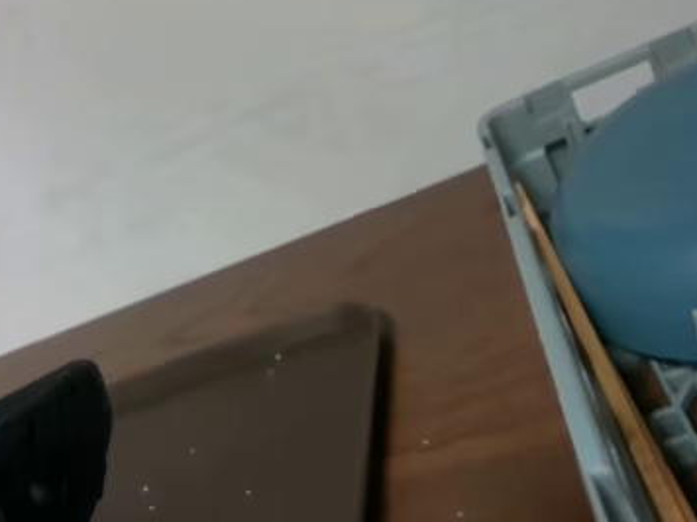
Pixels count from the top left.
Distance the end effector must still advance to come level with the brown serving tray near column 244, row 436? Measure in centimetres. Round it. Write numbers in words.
twenty-four centimetres
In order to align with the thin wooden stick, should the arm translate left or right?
right
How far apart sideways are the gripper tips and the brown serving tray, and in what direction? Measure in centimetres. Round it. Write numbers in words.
left: eleven centimetres
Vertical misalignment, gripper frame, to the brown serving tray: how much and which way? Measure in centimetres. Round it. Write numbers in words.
down: twenty-six centimetres
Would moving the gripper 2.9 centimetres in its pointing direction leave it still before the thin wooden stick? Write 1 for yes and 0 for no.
1
